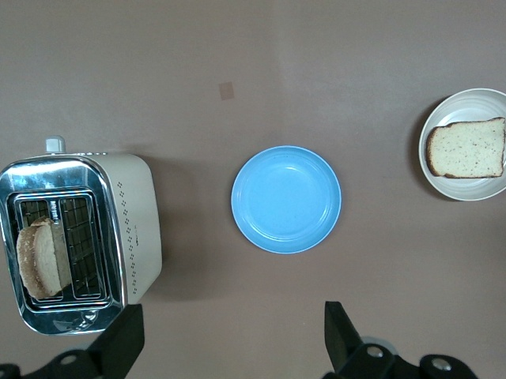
If this photo were mirrored horizontally, on which side of the gripper would the toaster appear, right or left?
right
Rotating the image by a full turn, which half holds the toaster, left or right?
left
